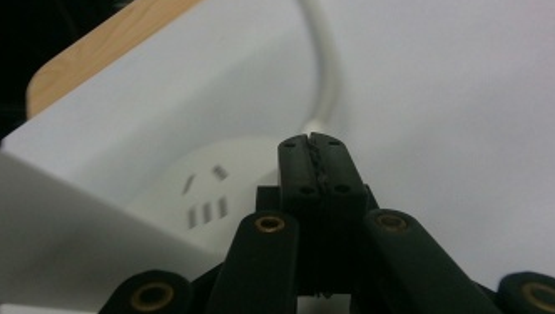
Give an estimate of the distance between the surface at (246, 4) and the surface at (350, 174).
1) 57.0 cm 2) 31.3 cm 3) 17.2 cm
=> 3
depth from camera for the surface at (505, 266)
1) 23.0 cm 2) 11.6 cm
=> 2
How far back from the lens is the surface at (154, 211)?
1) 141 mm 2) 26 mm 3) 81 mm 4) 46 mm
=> 1
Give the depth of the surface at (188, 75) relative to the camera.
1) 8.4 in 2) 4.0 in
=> 1
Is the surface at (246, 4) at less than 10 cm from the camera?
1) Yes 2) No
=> 2
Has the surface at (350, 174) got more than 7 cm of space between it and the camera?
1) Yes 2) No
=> 1
